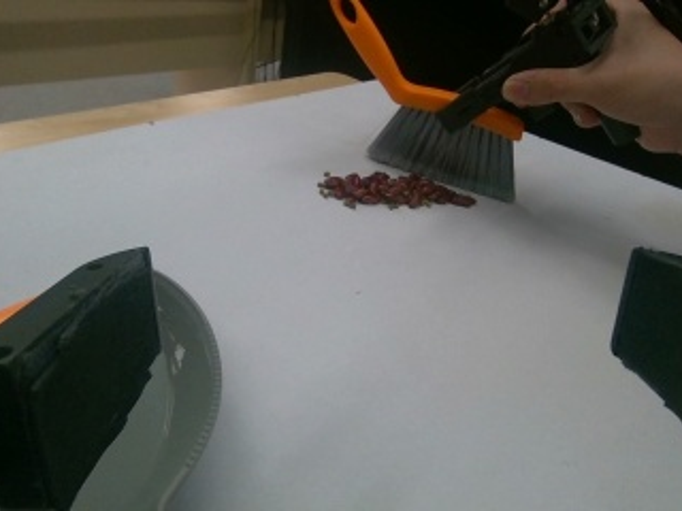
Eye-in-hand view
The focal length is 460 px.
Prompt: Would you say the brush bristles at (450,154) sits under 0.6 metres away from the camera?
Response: Yes

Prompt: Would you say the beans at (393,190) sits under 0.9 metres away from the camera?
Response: Yes

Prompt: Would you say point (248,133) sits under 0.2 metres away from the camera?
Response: No

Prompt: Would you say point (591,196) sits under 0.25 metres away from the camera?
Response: No

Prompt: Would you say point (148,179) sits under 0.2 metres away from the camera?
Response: No

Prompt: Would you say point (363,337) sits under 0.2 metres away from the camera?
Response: No

